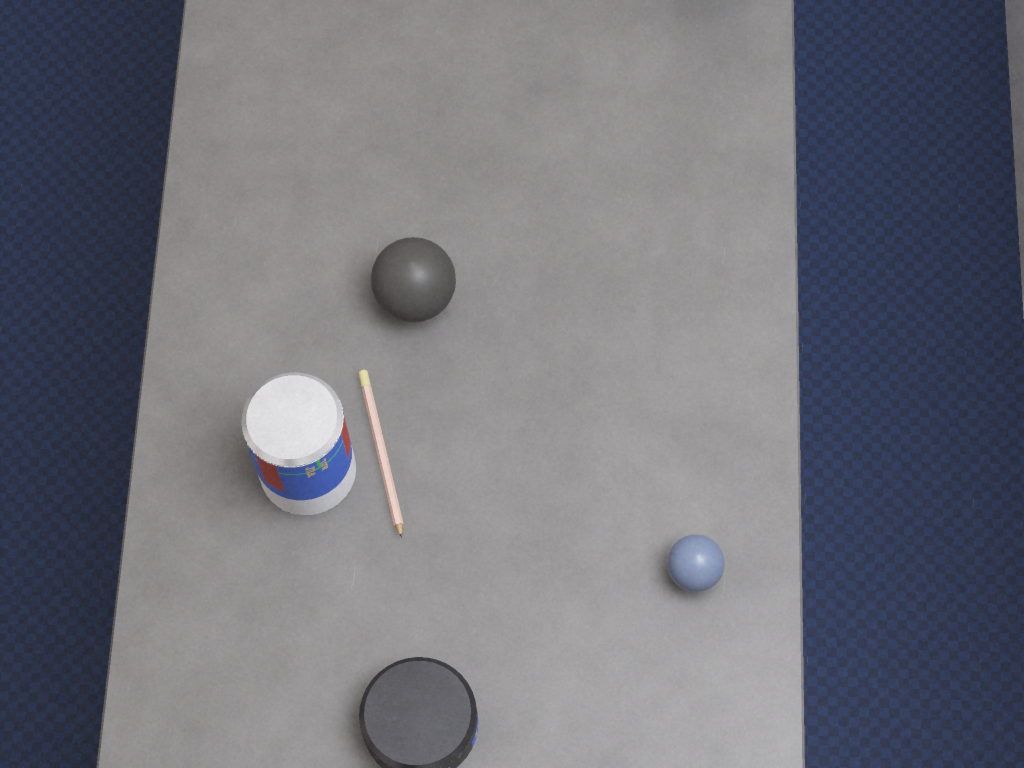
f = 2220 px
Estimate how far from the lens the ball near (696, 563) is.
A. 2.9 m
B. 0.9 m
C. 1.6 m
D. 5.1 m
C.

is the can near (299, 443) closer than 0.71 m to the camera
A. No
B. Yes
A.

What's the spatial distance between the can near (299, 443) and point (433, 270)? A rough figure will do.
0.2 m

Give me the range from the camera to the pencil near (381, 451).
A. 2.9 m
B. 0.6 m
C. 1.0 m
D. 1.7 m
D.

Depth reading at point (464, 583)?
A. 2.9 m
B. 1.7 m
B.

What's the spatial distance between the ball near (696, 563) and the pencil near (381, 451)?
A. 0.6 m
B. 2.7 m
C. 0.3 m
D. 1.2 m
C.

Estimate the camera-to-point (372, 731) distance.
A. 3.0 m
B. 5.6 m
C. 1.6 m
C.

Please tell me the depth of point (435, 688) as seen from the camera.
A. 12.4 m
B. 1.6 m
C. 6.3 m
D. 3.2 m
B.

